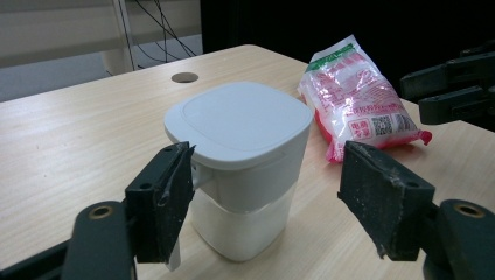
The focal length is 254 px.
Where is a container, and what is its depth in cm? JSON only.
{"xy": [239, 123], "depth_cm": 15.2}
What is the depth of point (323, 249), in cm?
21.1
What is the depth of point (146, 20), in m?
1.538
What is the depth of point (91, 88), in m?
0.418
